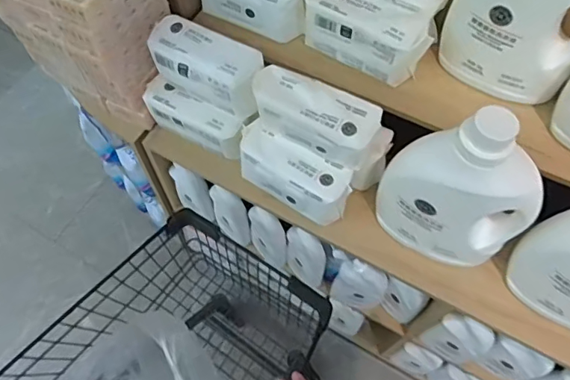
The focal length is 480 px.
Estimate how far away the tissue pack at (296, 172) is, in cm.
79.0
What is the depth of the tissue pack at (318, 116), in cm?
73.4
